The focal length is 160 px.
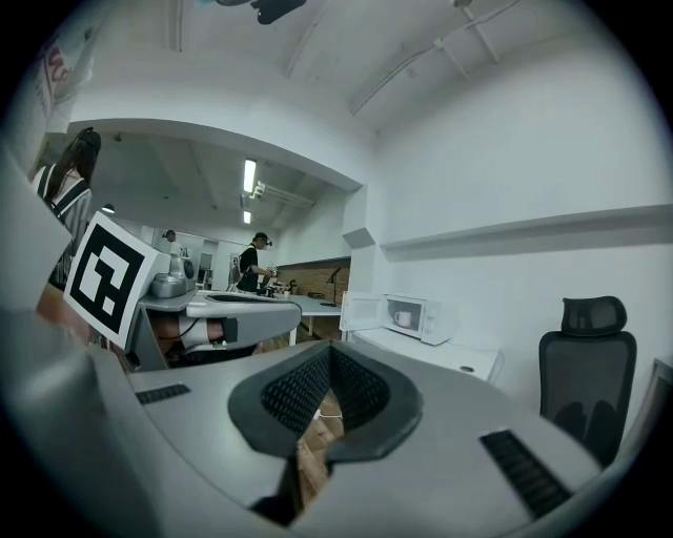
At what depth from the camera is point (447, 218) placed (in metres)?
0.99

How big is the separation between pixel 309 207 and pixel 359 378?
3980 millimetres

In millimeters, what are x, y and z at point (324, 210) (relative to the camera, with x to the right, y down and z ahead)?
(-240, -1078, 3018)

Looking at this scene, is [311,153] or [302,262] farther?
[302,262]

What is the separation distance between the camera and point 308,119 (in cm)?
131.9

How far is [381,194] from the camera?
5.381 feet

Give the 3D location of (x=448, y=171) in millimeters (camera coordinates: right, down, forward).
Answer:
(884, -741, 994)

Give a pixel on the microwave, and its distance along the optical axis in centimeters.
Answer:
(415, 316), 94.7 centimeters

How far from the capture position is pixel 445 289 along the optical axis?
1079 millimetres

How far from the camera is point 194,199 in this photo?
4349 mm

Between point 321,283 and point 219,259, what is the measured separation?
15.221 ft

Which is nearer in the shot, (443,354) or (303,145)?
(443,354)

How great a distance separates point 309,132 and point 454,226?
5.180 feet

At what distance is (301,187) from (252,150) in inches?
90.31

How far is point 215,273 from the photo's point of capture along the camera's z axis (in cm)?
500.5

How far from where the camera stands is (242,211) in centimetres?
530.6

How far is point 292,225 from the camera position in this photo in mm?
4900

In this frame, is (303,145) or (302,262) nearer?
(303,145)
